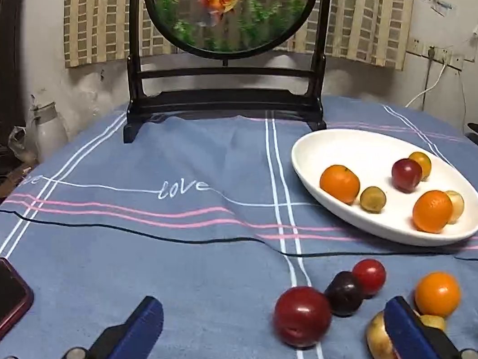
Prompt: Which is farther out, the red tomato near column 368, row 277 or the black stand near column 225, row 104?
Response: The black stand

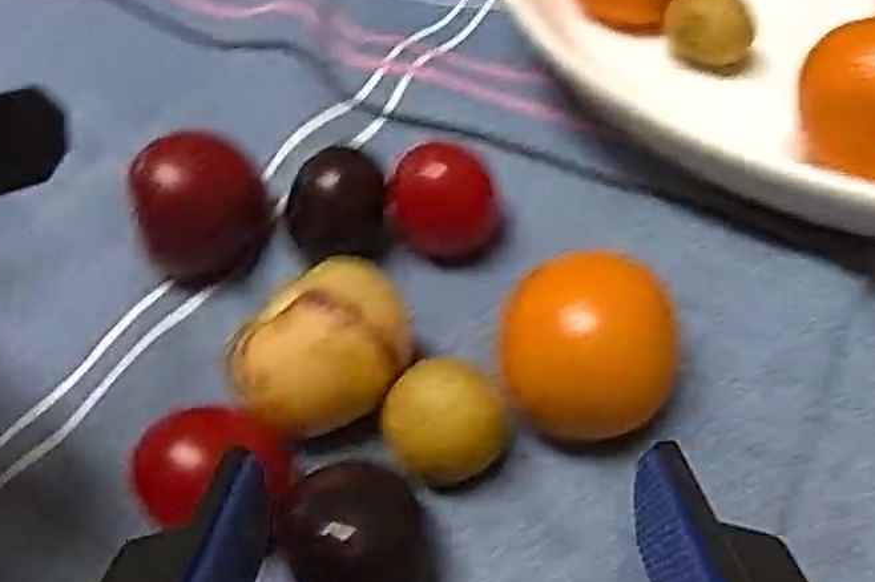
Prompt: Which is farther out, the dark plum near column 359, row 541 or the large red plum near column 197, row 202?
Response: The large red plum

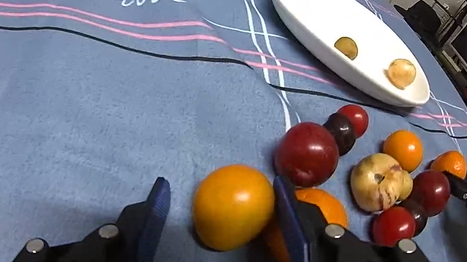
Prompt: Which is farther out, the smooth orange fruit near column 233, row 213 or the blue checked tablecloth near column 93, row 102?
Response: The blue checked tablecloth

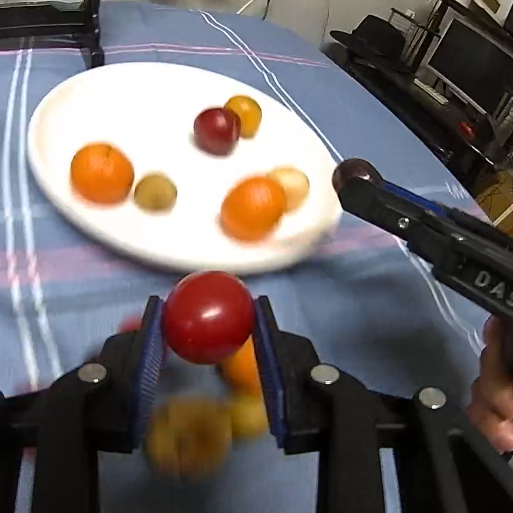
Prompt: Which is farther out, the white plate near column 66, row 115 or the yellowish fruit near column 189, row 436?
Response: The white plate

